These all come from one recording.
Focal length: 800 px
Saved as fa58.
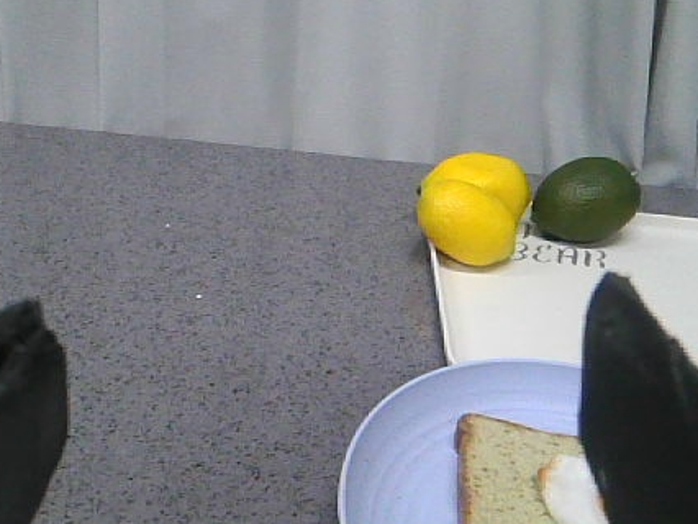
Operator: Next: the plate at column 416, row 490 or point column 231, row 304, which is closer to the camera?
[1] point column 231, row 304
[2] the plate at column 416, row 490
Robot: [2]
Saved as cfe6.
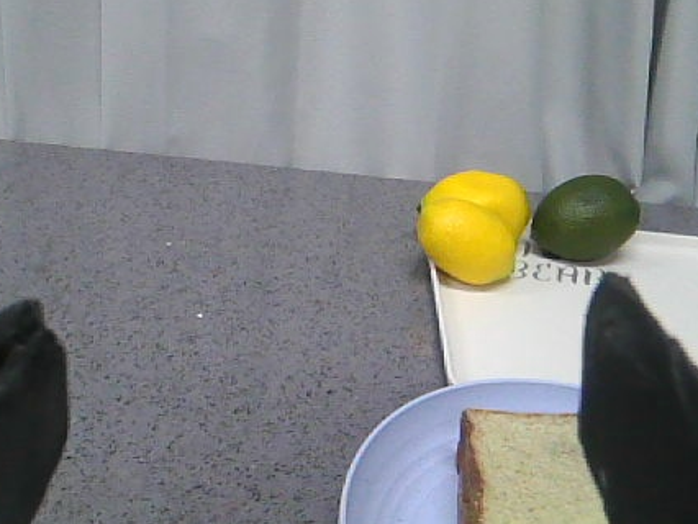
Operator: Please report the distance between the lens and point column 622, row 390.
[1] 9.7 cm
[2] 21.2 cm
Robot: [1]
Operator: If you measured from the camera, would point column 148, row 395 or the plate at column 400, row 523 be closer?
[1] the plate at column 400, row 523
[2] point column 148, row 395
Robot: [1]
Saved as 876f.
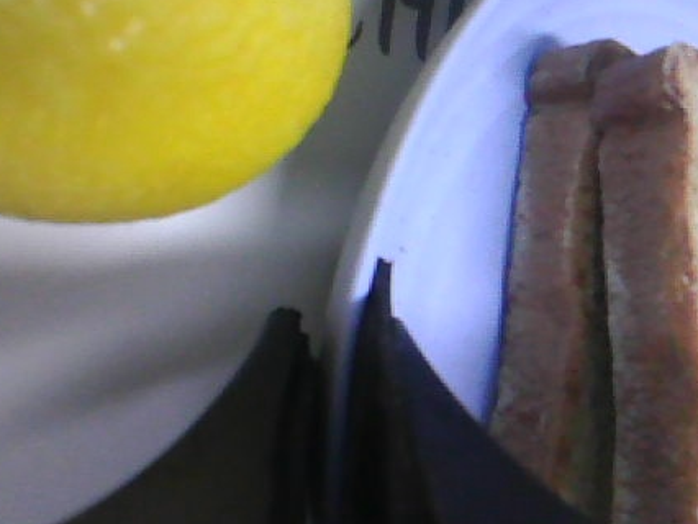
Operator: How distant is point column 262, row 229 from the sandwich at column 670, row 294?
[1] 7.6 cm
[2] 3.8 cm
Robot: [1]
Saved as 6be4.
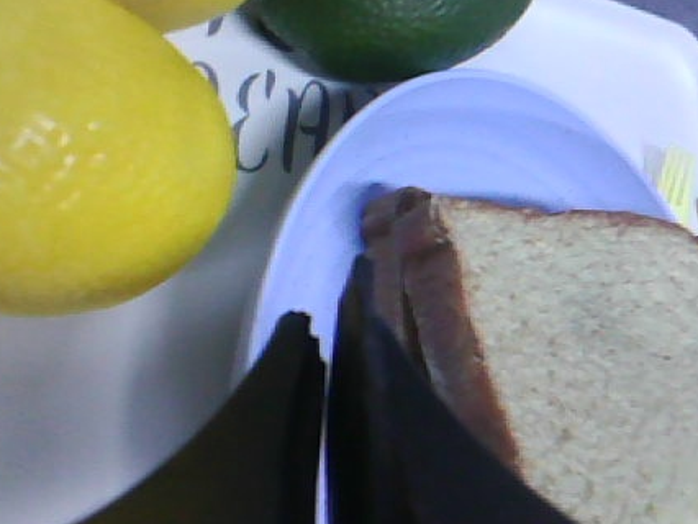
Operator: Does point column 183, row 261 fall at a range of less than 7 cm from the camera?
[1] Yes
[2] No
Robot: [2]
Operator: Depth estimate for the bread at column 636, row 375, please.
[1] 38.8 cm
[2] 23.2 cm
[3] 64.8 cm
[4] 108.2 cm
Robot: [2]
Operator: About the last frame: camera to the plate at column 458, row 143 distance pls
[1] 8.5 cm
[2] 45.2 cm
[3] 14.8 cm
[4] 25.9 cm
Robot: [4]
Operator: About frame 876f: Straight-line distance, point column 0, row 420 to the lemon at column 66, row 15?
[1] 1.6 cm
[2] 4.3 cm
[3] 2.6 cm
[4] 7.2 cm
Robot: [4]
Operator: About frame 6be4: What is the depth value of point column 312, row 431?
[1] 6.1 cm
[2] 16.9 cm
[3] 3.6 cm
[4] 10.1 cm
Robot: [4]
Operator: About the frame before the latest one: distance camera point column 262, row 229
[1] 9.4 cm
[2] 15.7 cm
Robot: [2]
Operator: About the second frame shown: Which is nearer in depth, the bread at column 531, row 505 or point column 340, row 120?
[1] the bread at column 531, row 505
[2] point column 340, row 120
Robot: [1]
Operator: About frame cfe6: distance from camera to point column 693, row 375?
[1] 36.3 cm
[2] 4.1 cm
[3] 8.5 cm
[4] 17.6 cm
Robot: [3]
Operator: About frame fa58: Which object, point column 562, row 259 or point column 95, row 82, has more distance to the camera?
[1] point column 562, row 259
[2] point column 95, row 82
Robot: [2]
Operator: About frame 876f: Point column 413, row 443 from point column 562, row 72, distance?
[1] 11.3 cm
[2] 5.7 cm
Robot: [1]
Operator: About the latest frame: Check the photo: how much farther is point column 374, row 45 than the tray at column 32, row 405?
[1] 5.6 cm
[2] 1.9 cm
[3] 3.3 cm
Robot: [3]
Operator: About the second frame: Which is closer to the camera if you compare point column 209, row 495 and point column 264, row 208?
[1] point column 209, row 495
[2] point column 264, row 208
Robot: [1]
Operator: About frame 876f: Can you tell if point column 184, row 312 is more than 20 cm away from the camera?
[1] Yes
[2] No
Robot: [2]
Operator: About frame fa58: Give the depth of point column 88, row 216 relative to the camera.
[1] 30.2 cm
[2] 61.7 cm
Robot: [2]
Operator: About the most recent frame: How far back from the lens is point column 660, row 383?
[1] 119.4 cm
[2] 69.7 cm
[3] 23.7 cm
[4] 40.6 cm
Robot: [3]
